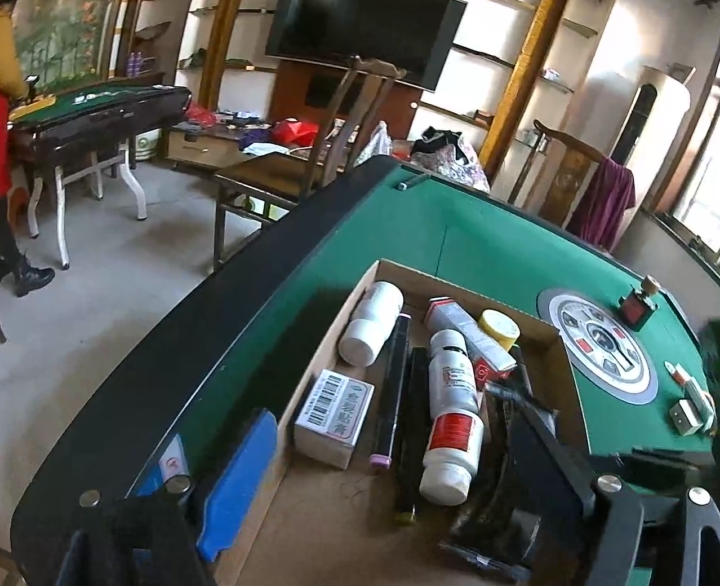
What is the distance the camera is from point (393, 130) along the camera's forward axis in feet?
7.14

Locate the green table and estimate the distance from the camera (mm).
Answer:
[480,232], 560 mm

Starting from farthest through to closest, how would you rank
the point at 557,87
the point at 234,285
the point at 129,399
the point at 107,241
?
the point at 557,87 → the point at 107,241 → the point at 234,285 → the point at 129,399

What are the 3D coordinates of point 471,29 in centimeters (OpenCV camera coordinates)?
(65.8, -172.3, 167.4)

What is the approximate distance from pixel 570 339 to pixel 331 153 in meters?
1.01

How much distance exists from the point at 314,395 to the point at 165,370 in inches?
4.49

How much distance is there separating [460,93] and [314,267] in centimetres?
217.6

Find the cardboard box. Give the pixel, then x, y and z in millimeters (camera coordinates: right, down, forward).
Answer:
(333, 333), at (-18, 28, 240)

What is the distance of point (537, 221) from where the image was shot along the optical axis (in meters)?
0.71

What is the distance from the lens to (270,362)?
0.25 meters

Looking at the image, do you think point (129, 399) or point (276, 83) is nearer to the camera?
point (129, 399)

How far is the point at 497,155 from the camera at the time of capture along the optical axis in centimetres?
203.6

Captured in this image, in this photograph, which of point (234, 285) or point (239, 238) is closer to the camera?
point (234, 285)

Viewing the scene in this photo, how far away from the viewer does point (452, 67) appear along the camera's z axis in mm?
1871

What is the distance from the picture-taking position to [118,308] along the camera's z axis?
1.14 m

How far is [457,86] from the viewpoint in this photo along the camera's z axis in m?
1.94

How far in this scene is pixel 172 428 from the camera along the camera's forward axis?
0.588 ft

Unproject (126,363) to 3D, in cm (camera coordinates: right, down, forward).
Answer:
(-17.3, 4.7, 20.8)

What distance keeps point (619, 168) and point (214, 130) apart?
2.42m
